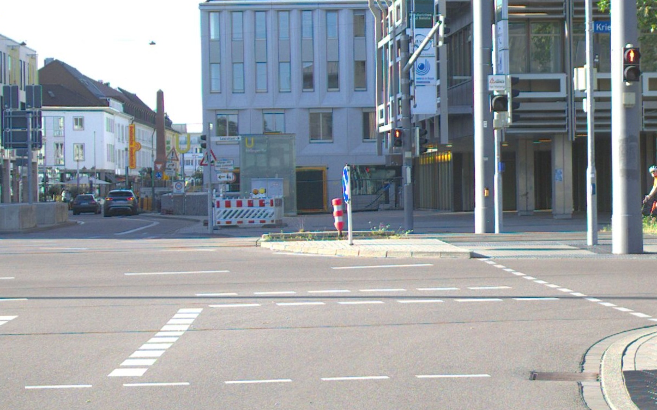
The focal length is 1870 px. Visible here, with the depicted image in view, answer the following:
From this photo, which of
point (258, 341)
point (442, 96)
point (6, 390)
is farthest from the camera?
point (442, 96)

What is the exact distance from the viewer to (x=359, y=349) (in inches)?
612

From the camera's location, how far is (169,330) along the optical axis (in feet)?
58.5

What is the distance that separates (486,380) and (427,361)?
4.32 feet

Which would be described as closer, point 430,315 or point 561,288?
point 430,315

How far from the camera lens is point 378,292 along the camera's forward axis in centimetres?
2272

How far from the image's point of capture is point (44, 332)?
17.7 metres

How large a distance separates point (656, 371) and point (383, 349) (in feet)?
8.39

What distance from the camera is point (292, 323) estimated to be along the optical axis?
18.4 meters

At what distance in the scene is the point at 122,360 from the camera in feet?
48.9

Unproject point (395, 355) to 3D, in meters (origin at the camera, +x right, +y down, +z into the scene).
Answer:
(0.54, 1.21, 15.13)

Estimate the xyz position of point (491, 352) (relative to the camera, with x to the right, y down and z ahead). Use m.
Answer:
(1.34, 1.20, 15.30)

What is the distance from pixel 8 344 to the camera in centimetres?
1639

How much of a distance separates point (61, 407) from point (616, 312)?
8965 mm

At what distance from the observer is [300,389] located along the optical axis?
1295cm

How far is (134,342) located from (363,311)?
154 inches

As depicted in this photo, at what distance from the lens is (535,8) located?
218 ft

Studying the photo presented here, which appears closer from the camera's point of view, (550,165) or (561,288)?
(561,288)

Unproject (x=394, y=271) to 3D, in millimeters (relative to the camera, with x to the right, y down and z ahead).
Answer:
(911, 923, 25881)

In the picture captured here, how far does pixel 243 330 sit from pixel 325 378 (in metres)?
4.42

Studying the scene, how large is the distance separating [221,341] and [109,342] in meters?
0.97

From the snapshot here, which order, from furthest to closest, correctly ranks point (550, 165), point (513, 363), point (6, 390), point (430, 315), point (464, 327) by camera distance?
point (550, 165)
point (430, 315)
point (464, 327)
point (513, 363)
point (6, 390)

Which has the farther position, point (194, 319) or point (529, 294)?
point (529, 294)
